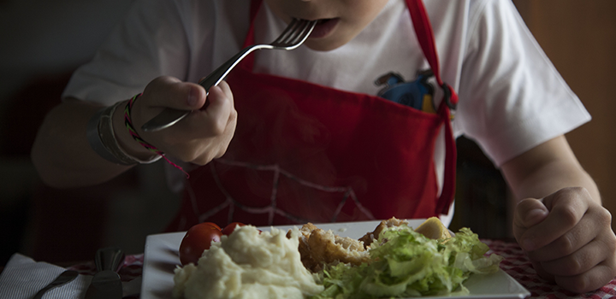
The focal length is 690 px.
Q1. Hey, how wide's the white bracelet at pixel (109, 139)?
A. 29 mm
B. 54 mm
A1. B

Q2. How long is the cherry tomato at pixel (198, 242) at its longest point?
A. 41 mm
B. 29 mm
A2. A

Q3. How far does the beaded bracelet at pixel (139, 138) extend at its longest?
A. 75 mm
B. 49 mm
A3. A

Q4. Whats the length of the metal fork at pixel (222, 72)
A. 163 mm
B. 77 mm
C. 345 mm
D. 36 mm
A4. A

